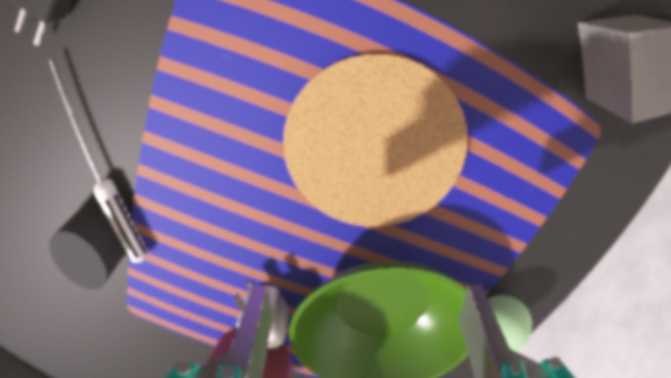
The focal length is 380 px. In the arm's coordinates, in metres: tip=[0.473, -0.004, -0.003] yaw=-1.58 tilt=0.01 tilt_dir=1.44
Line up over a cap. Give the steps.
Cap: pixel (87, 249)
Where the gripper would land: (363, 215)
Error right in the picture ≈ -0.164 m
Error up in the picture ≈ -0.011 m
Picture right, in the arm's axes = (cos(yaw), sin(yaw)) = (cos(-1.58), sin(-1.58)) = (-0.009, -1.000)
Picture up, in the arm's axes = (-sin(yaw), cos(yaw)) = (1.000, -0.009)
Move = error right * picture right + error up * picture up = -0.164 * (-0.009, -1.000) + (-0.011) * (1.000, -0.009) = (-0.010, 0.164) m
Goal = tip + move = (0.473, -0.004) + (-0.010, 0.164) = (0.463, 0.160) m
Length of the move = sqrt((-0.010)^2 + 0.164^2) = 0.164 m
Lined up to begin with (within 0.02 m)? 0.164 >= 0.02, so no
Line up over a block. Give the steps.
Block: pixel (636, 66)
Where the gripper would land: (363, 215)
Error right in the picture ≈ 0.118 m
Error up in the picture ≈ 0.099 m
Picture right, in the arm's axes = (cos(yaw), sin(yaw)) = (cos(-1.58), sin(-1.58)) = (-0.009, -1.000)
Picture up, in the arm's axes = (-sin(yaw), cos(yaw)) = (1.000, -0.009)
Move = error right * picture right + error up * picture up = 0.118 * (-0.009, -1.000) + 0.099 * (1.000, -0.009) = (0.098, -0.119) m
Goal = tip + move = (0.473, -0.004) + (0.098, -0.119) = (0.571, -0.123) m
Length of the move = sqrt(0.098^2 + (-0.119)^2) = 0.154 m
Lined up to begin with (within 0.02 m)? 0.154 >= 0.02, so no
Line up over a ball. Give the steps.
Ball: pixel (512, 320)
Where the gripper would land: (363, 215)
Error right in the picture ≈ 0.095 m
Error up in the picture ≈ -0.058 m
Picture right, in the arm's axes = (cos(yaw), sin(yaw)) = (cos(-1.58), sin(-1.58)) = (-0.009, -1.000)
Picture up, in the arm's axes = (-sin(yaw), cos(yaw)) = (1.000, -0.009)
Move = error right * picture right + error up * picture up = 0.095 * (-0.009, -1.000) + (-0.058) * (1.000, -0.009) = (-0.059, -0.094) m
Goal = tip + move = (0.473, -0.004) + (-0.059, -0.094) = (0.414, -0.098) m
Length of the move = sqrt((-0.059)^2 + (-0.094)^2) = 0.111 m
Lined up to begin with (within 0.02 m)? 0.111 >= 0.02, so no
